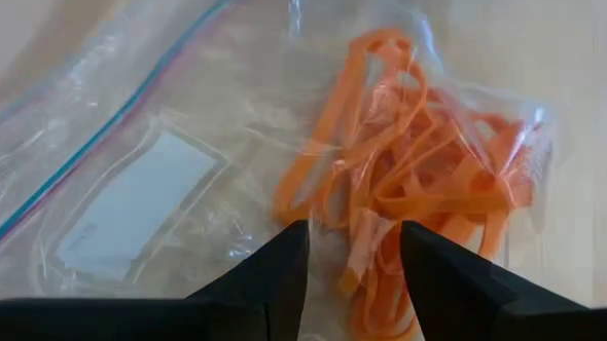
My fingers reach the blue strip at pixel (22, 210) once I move 9 centimetres to the left, 2 centimetres up and 1 centimetre back.
